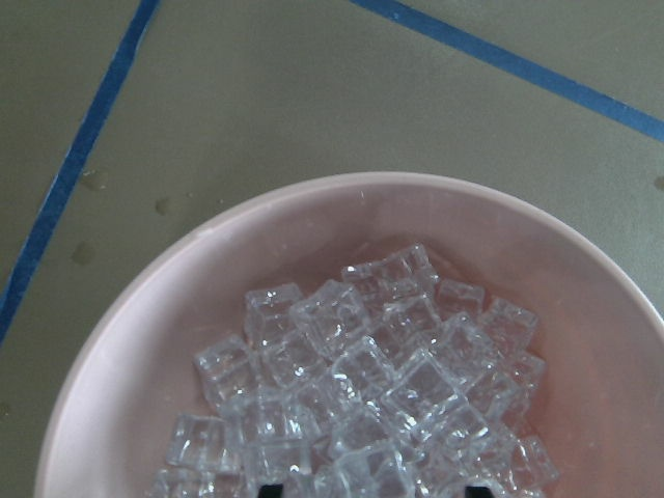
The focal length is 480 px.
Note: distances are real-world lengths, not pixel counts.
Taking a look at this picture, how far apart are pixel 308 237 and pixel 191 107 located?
0.11 metres

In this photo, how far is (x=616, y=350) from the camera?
165 millimetres

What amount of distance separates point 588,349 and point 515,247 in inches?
1.99

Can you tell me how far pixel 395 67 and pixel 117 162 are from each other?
0.15 meters

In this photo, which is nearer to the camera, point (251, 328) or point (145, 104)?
point (251, 328)

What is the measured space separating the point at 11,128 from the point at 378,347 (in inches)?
8.04

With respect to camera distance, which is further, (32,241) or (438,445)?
(32,241)

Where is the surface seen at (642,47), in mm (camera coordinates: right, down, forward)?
(164, -106, 253)

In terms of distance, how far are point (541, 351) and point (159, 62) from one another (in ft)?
0.73

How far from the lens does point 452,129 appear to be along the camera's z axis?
9.67 inches

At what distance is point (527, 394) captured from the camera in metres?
0.20

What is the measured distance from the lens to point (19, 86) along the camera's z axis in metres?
0.23

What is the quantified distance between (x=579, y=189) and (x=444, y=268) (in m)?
0.10

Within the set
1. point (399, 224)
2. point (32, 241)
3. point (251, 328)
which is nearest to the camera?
point (399, 224)

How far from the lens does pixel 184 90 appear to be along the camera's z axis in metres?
0.24

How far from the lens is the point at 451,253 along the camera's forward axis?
19.2 cm

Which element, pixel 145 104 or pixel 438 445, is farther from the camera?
pixel 145 104

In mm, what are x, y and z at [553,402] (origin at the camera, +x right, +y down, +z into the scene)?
(93, 65, 202)

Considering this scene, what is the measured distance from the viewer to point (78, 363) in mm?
137

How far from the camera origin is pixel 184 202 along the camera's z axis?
9.32 inches

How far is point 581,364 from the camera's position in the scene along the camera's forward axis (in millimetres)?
183

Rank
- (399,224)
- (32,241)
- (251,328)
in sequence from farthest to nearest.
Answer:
(32,241) > (251,328) > (399,224)

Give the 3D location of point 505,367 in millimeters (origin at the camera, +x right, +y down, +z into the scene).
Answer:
(71, 50, 199)
